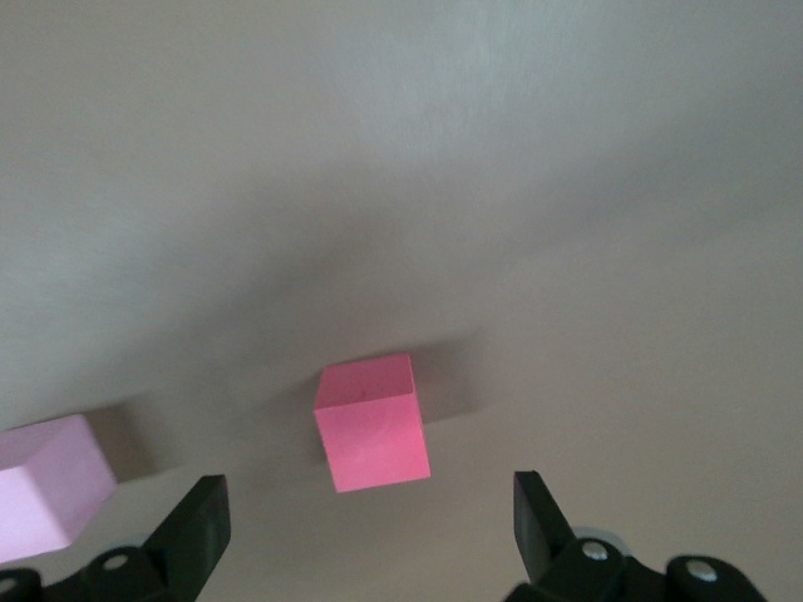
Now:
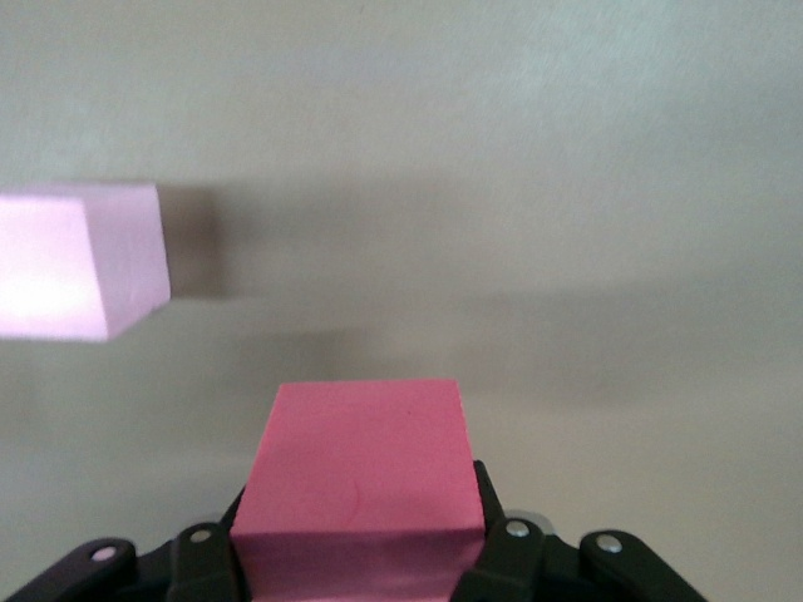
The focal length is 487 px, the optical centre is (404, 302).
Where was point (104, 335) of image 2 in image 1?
[67, 542]
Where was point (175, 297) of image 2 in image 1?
[121, 483]
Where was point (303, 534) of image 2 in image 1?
out of view
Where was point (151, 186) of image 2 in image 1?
[76, 417]
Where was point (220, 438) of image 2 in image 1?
hidden
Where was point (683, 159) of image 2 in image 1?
[446, 295]
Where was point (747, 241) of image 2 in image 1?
[518, 334]
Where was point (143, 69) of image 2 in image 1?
[45, 340]
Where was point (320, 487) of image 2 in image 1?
out of view
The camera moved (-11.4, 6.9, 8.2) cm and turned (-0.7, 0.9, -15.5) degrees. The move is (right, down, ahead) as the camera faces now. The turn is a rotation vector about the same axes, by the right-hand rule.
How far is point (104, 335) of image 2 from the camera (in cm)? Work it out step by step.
Match in image 1: (67, 542)
Lens distortion: small
With the camera's turn undone = (67, 542) rotated by (0.7, -0.9, 15.5) degrees = (6, 437)
Parallax in y = 437 − 335 = 102 px
Pixels from centre = 437 − 302 = 135 px
Depth = (focal length × move down − pixels from centre × move ahead) / parallax = (487 × 6.9 − 135 × 8.2) / 102 = (3360.3 − 1107) / 102 = 2253.3 / 102 = 22.1 cm
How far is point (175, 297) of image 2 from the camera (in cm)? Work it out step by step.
Match in image 1: (121, 483)
Lens distortion: small
With the camera's turn undone = (121, 483) rotated by (0.7, -0.9, 15.5) degrees = (74, 395)
Parallax in x = 74 − 175 = -101 px
Pixels from centre = 74 − 404 = -330 px
Depth = (focal length × move right − pixels from centre × move ahead) / parallax = (487 × (-11.4) − (-330) × 8.2) / (-101) = (-5551.8 − (-2706)) / (-101) = -2845.8 / (-101) = 28.2 cm
